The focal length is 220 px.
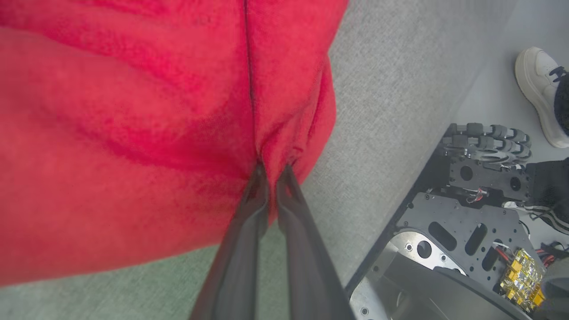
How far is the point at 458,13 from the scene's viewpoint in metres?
0.15

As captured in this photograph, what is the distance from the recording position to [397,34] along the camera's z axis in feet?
0.45

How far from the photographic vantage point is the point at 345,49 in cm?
13.0

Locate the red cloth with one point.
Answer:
(134, 111)
